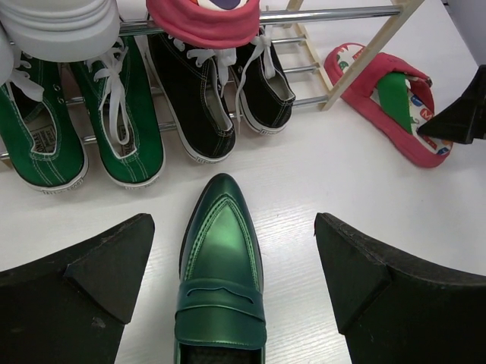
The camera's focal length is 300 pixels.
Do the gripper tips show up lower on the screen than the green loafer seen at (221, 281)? No
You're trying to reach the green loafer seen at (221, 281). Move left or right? Left
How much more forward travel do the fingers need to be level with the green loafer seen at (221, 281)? Around 0.030 m
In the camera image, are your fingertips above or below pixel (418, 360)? Above
